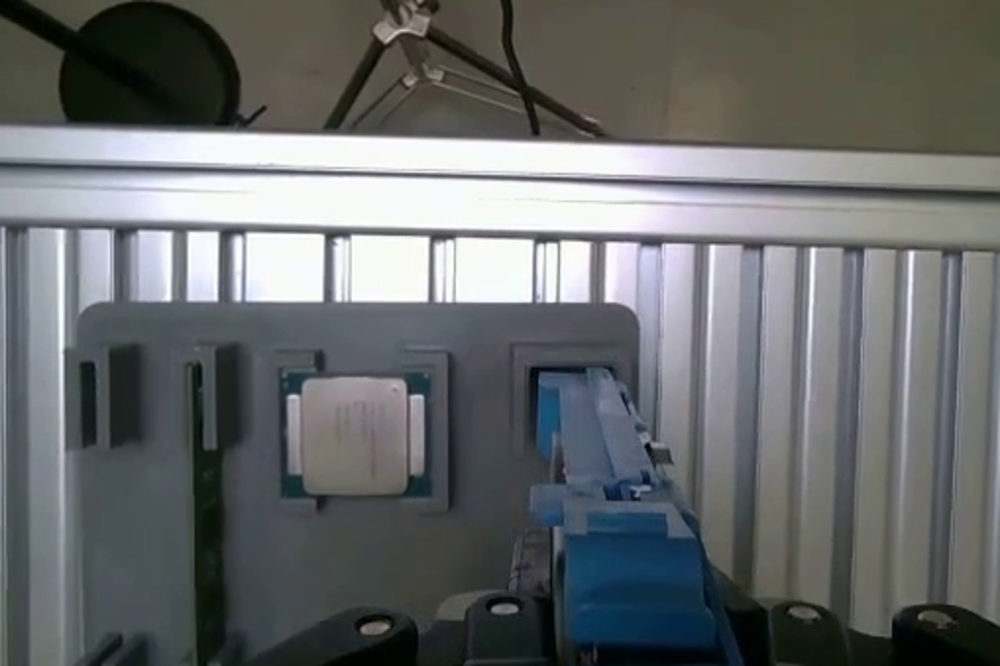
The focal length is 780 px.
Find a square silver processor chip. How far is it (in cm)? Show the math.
Pixel: (354, 419)
Edges: (353, 378), (353, 494)
Size in pixels = 494 - 378 = 116 px
Real size ~ 4.0 cm
Depth = focal length * real size / size in pixels = 780 * 4.0 / 116 = 26.9 cm
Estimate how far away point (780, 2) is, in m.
1.13
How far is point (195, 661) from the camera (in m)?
0.25
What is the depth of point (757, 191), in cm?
31.3
